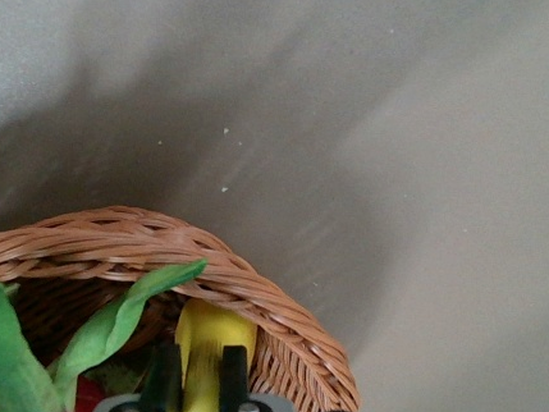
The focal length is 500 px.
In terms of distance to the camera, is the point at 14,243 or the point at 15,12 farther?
the point at 15,12

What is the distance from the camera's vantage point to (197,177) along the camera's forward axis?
0.728 feet

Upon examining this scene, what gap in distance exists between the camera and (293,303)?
0.186m

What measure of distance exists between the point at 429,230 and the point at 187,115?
0.455ft

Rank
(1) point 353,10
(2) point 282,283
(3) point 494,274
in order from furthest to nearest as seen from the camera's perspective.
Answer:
1. (3) point 494,274
2. (2) point 282,283
3. (1) point 353,10

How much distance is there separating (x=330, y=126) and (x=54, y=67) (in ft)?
0.386

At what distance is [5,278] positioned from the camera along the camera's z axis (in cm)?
14.6

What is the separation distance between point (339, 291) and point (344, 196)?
6.0 centimetres

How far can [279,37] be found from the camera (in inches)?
7.72

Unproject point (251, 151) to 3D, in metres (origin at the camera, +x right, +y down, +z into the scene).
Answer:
(-0.011, -0.024, 0.220)

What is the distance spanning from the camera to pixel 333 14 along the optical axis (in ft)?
0.640

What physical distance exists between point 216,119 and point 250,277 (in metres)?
0.073

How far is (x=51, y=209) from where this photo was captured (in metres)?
0.216

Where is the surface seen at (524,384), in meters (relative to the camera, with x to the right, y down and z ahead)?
(0.167, 0.120, 0.348)

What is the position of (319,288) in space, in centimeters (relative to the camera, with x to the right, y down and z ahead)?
(2.4, 4.4, 27.1)

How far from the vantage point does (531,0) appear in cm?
20.7

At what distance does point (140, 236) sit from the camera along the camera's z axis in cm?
15.9

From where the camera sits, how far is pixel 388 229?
0.258m

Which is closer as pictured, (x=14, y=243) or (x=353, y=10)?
(x=14, y=243)

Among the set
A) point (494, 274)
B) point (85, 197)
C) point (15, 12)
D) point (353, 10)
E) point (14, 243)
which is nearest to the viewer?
point (14, 243)

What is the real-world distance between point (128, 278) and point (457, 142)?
0.536ft

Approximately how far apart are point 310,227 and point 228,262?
8.6cm

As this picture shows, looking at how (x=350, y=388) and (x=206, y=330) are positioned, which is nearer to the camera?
(x=206, y=330)
